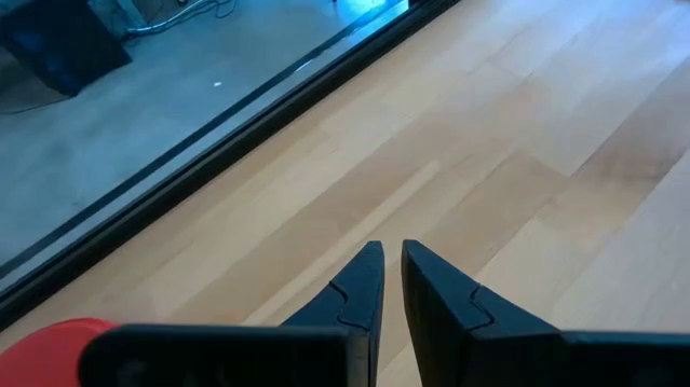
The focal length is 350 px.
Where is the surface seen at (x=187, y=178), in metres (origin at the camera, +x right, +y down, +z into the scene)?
(-0.152, -0.015, 0.339)

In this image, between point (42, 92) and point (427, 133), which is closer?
point (427, 133)

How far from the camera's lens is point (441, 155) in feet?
1.029

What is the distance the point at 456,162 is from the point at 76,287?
35.7cm

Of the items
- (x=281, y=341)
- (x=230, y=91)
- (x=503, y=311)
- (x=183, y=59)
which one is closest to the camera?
(x=281, y=341)

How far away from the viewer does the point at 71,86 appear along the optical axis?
239.6 centimetres

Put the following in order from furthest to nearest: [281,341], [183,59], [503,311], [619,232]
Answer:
[183,59], [619,232], [503,311], [281,341]

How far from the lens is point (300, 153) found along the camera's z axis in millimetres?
350

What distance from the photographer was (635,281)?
0.733ft

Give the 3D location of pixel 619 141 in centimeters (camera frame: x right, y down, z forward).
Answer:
(22.8, -4.3, 28.5)

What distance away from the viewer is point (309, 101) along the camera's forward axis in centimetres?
38.3

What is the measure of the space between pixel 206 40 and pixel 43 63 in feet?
3.315

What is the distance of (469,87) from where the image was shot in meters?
0.357

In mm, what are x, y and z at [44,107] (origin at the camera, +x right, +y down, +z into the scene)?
(-2023, -582, 2367)

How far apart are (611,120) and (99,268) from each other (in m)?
0.475

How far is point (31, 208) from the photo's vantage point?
1.796 m

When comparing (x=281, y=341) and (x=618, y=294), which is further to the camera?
(x=618, y=294)

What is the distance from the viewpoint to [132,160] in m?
1.849

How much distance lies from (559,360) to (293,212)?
285mm

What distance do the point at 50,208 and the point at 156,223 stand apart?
76.25 inches

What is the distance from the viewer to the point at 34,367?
0.819 ft

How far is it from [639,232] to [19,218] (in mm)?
2402

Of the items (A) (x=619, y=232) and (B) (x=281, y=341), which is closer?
(B) (x=281, y=341)
